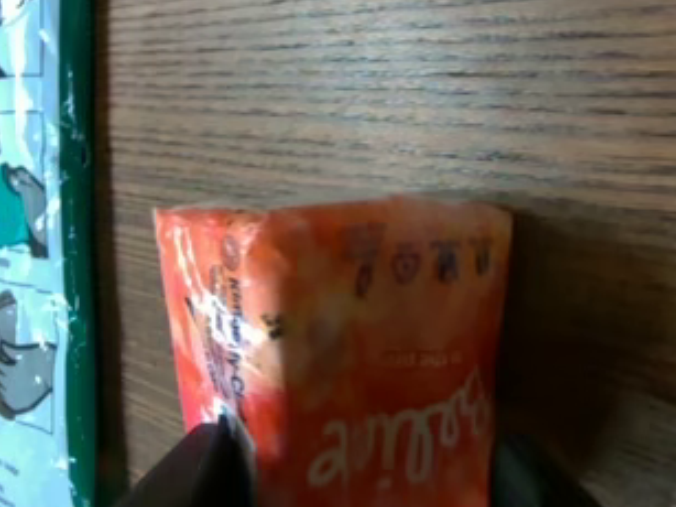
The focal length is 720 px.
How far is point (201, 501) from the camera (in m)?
0.075
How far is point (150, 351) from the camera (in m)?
0.181
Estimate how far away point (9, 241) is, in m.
0.196
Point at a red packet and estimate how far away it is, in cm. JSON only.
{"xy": [335, 298], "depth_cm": 8.1}
